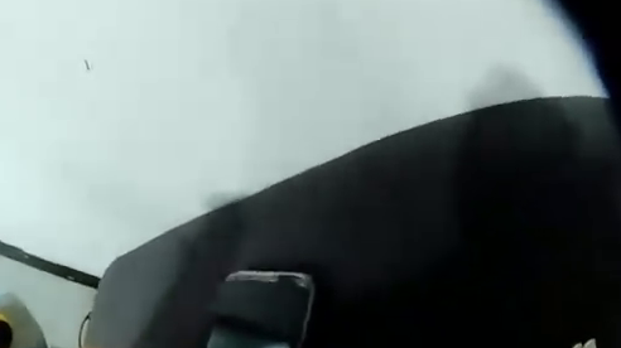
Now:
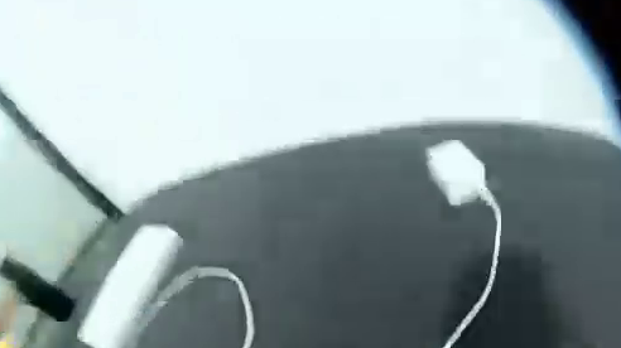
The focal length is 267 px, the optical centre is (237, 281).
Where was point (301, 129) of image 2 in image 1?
[231, 183]
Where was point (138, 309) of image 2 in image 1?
out of view
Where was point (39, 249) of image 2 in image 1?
out of view
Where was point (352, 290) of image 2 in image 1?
out of view
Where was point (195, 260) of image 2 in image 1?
out of view
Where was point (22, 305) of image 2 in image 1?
out of view
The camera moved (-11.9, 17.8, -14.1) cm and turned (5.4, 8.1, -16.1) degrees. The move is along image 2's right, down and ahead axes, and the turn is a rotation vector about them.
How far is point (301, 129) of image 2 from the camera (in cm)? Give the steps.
In image 1: (231, 183)
Lens distortion: too large to triangulate
Estimated depth ≈ 37.3 cm
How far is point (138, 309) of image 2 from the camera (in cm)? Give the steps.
In image 1: out of view, so can't triangulate
Estimated depth ≈ 32.8 cm
